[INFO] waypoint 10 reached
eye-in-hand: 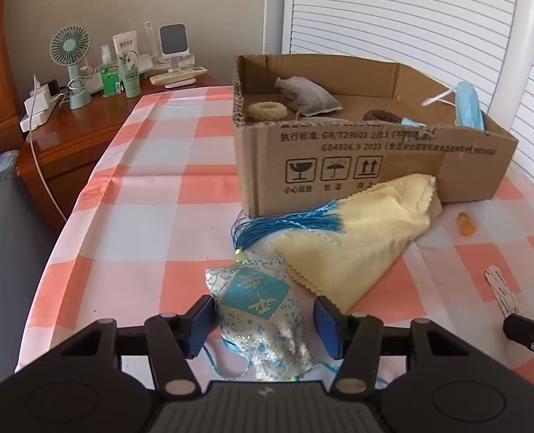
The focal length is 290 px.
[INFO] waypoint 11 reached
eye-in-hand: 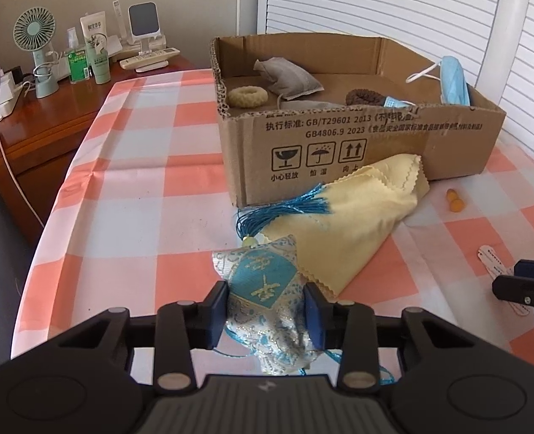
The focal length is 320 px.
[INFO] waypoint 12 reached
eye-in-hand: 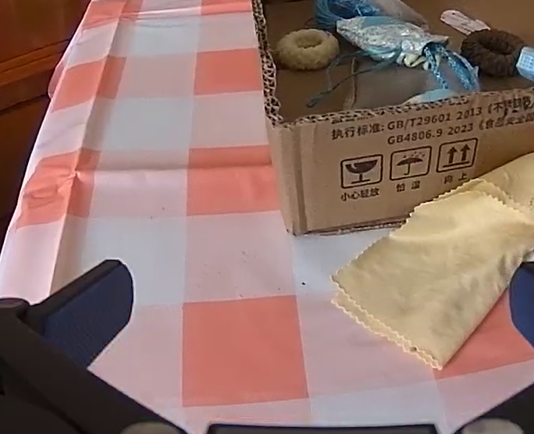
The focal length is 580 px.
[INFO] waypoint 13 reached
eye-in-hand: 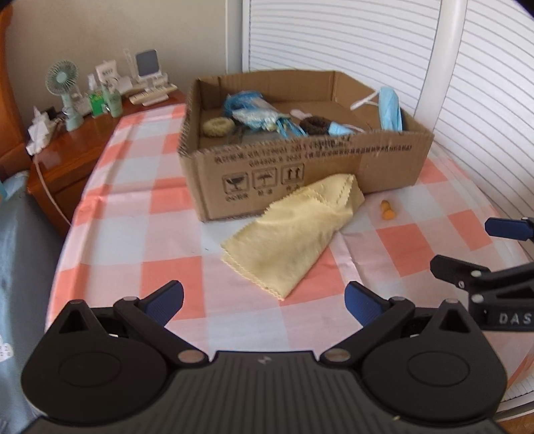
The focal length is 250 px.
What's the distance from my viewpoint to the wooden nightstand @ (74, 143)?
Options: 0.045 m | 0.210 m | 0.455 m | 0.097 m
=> 0.455 m
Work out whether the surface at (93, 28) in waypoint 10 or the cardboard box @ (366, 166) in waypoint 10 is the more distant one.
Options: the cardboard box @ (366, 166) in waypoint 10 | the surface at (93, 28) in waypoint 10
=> the surface at (93, 28) in waypoint 10
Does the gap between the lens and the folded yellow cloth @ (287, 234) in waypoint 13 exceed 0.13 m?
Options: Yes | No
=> Yes
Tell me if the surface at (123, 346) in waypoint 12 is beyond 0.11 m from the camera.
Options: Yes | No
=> Yes
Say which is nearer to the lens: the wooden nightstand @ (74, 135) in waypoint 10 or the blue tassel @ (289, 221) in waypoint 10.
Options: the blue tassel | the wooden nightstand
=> the blue tassel
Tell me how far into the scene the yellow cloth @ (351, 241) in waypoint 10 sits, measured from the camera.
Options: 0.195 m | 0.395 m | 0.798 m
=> 0.195 m
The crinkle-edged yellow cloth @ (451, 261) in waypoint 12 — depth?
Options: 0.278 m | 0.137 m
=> 0.278 m
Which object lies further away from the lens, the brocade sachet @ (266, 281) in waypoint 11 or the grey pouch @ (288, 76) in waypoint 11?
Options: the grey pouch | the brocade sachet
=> the grey pouch
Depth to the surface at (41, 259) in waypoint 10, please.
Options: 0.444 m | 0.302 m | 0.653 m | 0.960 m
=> 0.444 m
